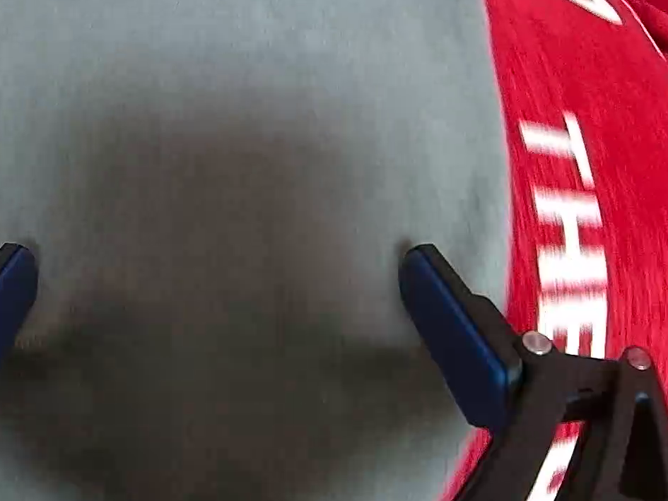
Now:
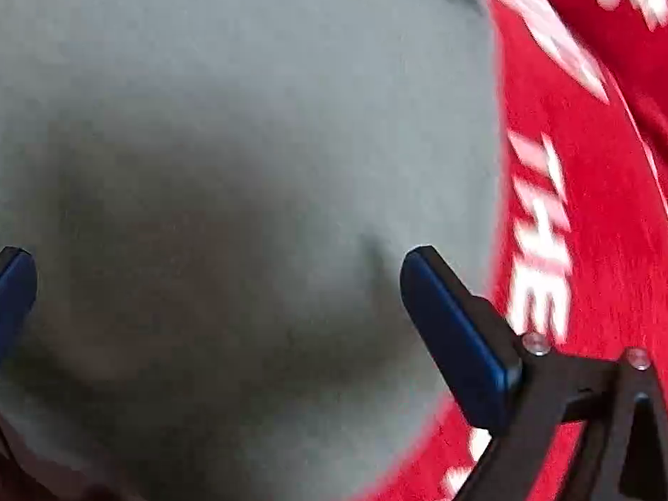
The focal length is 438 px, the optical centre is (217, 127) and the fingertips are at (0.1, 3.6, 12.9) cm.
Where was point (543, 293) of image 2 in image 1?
[577, 283]
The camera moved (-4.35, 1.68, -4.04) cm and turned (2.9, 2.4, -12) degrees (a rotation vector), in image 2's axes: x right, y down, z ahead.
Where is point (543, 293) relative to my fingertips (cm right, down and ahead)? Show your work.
Same point in image 1: (577, 283)
Lens distortion: too large to triangulate
Estimated depth: about 14.1 cm
Right of the camera: about 14.3 cm
Down from the camera: about 7.3 cm
From the fingertips = (right, down, depth) - fingertips = (14.3, 7.3, 14.1) - (0.1, 3.6, 12.9) = (14.2, 3.7, 1.2) cm
Between the fingers? no
